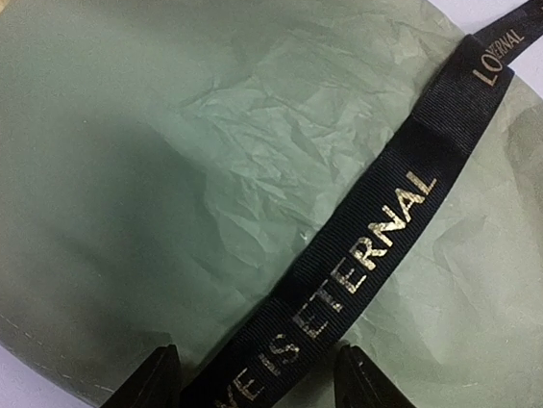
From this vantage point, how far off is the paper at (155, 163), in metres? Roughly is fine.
The paper at (155, 163) sits about 0.10 metres away.

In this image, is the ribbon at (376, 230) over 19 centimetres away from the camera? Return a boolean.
false

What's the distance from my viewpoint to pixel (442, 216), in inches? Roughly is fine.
Roughly 4 inches from the viewpoint.

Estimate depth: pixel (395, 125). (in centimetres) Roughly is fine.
10 centimetres or so.

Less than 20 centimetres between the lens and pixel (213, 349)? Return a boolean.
true

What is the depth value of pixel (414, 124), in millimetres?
The depth is 98 millimetres.

